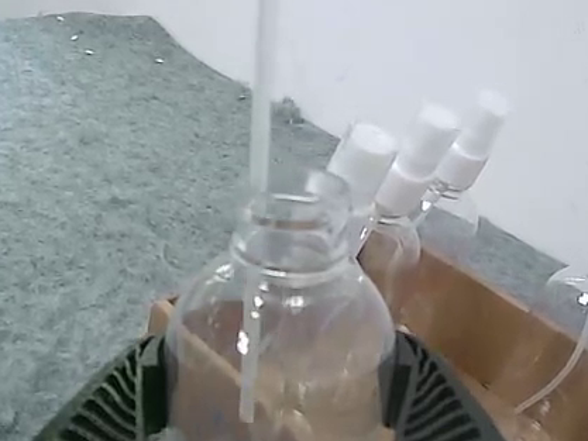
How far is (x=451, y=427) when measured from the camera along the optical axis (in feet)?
0.326

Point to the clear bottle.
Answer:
(275, 347)

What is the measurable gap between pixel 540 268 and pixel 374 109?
0.641 feet

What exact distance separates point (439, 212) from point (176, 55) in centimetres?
45.8

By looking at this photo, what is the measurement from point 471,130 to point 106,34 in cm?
52.1

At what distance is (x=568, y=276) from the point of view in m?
0.256

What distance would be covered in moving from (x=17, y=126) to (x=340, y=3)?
28.2 centimetres

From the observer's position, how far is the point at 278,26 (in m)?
0.604

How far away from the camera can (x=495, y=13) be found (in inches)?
18.26

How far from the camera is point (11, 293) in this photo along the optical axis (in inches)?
12.57

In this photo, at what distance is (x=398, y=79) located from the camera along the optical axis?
20.84 inches

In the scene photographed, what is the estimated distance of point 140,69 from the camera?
61.4 cm

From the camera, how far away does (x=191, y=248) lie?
0.382 metres

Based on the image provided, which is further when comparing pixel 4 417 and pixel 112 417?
pixel 4 417

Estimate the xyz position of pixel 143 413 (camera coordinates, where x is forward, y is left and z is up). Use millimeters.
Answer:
(110, 26, -33)

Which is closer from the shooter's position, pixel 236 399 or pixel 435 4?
pixel 236 399

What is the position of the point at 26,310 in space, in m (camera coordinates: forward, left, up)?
(0.311, 0.130, -0.044)

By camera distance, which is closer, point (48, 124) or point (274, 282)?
point (274, 282)
